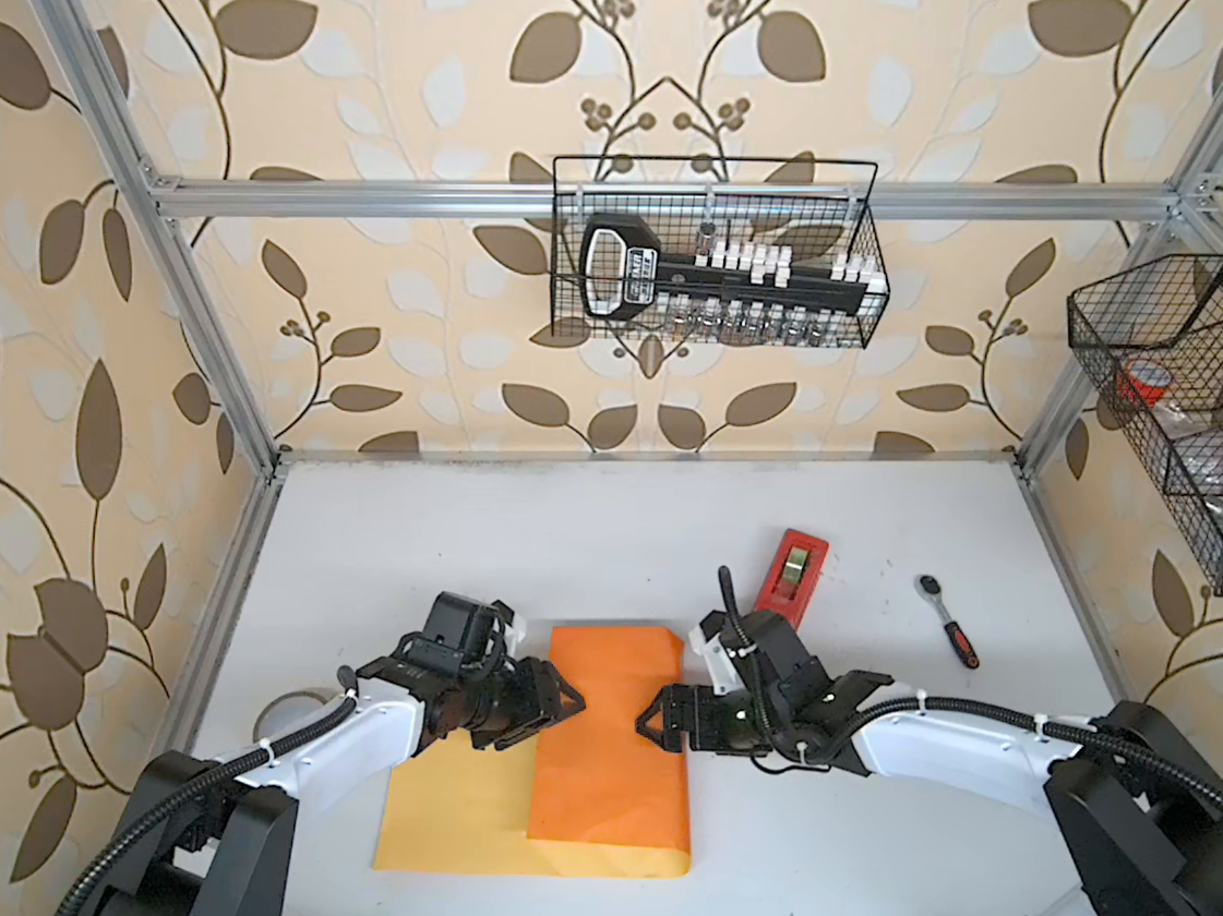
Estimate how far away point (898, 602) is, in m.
1.06
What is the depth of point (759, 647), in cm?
70.1
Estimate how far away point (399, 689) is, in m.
0.64
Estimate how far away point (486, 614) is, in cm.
74.0
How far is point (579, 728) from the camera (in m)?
0.88
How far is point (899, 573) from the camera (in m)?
1.09
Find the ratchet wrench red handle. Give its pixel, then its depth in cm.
(927, 585), 106.3 cm
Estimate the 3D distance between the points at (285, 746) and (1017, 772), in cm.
47.2
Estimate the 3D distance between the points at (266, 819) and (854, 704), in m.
0.44
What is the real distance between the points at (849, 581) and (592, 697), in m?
0.41
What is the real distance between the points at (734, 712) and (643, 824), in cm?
15.3
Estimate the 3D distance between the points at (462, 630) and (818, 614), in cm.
53.4
